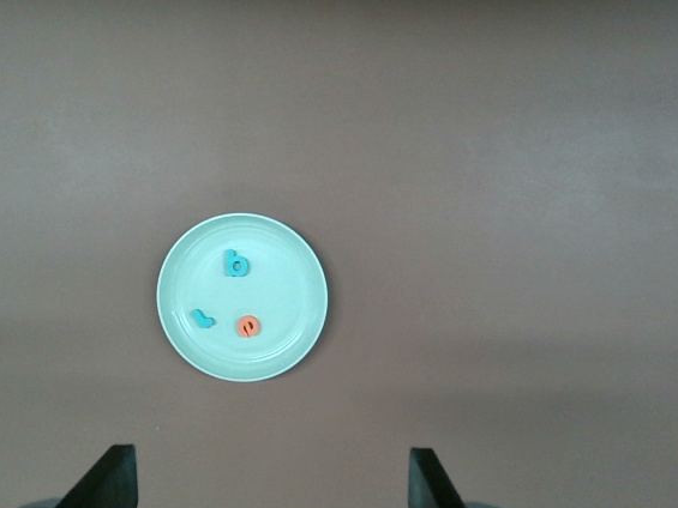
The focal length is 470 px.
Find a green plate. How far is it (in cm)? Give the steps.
Location: (204, 282)
Edge pixels: (156, 297), (327, 297)
Span in pixels = 327 − 156 = 171 px
True span ≈ 19.9 cm
Distance = focal length × true span / span in pixels = 470 × 19.9 / 171 = 54.7 cm
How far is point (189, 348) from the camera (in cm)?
55.6
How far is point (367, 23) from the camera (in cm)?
52.4
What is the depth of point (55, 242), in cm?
56.3
